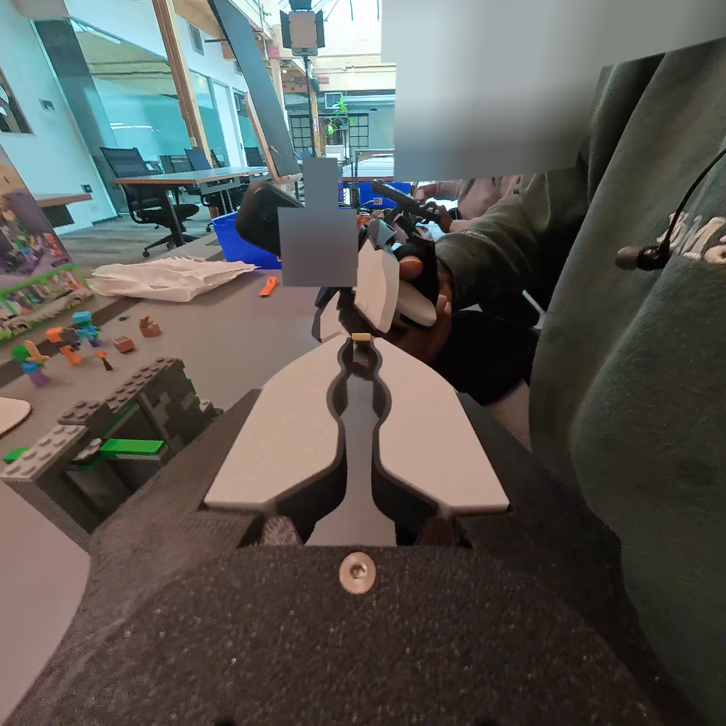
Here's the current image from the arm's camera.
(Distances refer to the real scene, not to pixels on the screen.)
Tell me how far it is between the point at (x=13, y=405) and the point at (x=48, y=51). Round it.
690cm
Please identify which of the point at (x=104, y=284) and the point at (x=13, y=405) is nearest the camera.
the point at (x=13, y=405)
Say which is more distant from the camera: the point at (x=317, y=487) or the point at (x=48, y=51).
the point at (x=48, y=51)
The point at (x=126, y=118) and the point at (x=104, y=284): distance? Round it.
656cm
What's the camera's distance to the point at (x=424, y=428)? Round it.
8cm
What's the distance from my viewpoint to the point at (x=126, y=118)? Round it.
482cm
